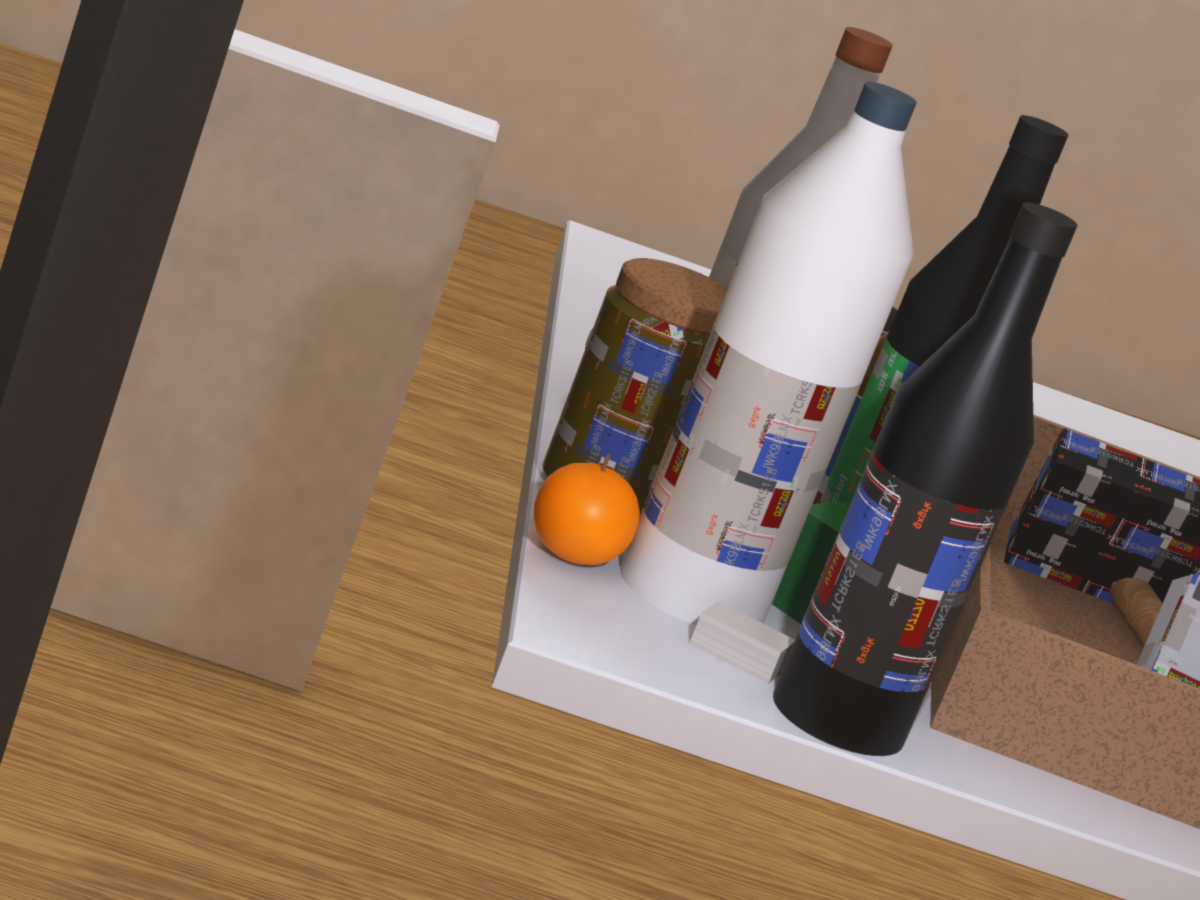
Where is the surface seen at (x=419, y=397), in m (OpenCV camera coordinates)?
(-0.242, -0.070, 4.194)

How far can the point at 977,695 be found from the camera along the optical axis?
172.1 centimetres

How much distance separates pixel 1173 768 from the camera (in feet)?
5.65

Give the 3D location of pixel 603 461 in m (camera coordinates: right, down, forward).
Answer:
(0.002, 0.007, 1.836)

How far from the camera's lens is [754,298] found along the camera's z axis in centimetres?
169.8

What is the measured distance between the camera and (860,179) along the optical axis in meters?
1.68

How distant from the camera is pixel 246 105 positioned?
9.989 ft

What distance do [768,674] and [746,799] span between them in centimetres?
171.3

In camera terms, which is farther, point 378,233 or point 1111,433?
point 378,233

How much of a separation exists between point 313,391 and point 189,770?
1.318 ft

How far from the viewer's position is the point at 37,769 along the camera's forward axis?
9.597ft

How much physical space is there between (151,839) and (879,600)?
139.3 cm

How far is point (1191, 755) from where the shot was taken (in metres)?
1.72

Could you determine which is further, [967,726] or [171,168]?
[171,168]

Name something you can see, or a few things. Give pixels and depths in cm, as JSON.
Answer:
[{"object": "block", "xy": [742, 642], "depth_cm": 170.9}]

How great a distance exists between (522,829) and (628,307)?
4.648ft

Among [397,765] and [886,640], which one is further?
[397,765]

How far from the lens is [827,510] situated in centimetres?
181.3
